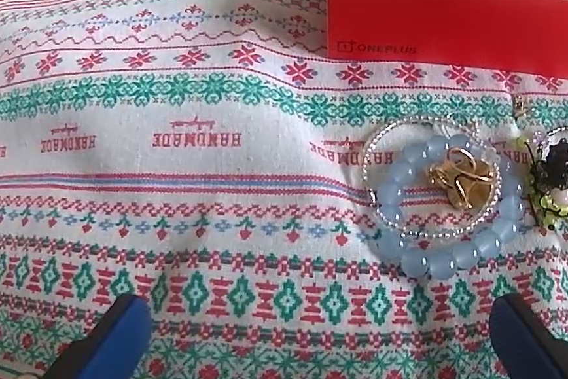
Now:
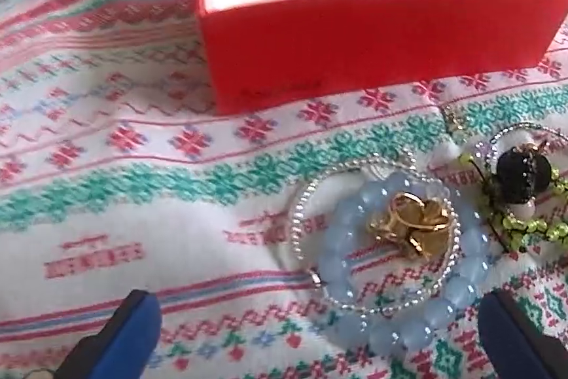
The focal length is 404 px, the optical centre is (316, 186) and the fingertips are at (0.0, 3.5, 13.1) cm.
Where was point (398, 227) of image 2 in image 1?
[449, 171]
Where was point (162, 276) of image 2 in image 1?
[250, 163]
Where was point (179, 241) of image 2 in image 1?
[272, 140]
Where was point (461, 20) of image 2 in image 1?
[546, 26]
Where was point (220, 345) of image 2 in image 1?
[281, 226]
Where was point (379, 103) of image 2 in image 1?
[461, 79]
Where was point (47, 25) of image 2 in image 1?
out of view
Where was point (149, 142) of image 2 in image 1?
[265, 63]
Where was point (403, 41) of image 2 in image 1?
[492, 31]
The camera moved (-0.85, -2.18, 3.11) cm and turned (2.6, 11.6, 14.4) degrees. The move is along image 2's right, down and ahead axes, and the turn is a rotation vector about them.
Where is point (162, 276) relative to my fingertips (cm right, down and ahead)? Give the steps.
In image 1: (250, 163)
Lens distortion: too large to triangulate
Depth ≈ 13.1 cm
Right of the camera ≈ -5.4 cm
Down from the camera ≈ 3.2 cm
Offset = (right, down, depth) - fingertips = (-5.4, 3.2, 13.1) - (0.0, 3.5, 13.1) = (-5.4, -0.3, 0.0) cm
Is that point where the fingertips would close? no
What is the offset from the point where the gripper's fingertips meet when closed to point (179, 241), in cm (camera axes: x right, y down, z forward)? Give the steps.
In image 1: (272, 140)
Lens distortion: small
Without the rotation = (272, 140) rotated by (-2.6, -11.6, -14.4) degrees = (179, 180)
Shift in y = 180 - 241 = -61 px
Pixels from centre = 180 - 186 = -6 px
Depth = (focal length * move down - pixels from centre * move ahead) / shift = (404 * (-2.18) - (-6) * 3.11) / (-61) = (-880.72 - (-18.66)) / (-61) = -862.06 / (-61) = 14.1 cm
Right of the camera ≈ -5.0 cm
Down from the camera ≈ 2.0 cm
Offset = (right, down, depth) - fingertips = (-5.0, 2.0, 14.1) - (0.0, 3.5, 13.1) = (-5.0, -1.5, 1.0) cm
Is that point where the fingertips would close? maybe
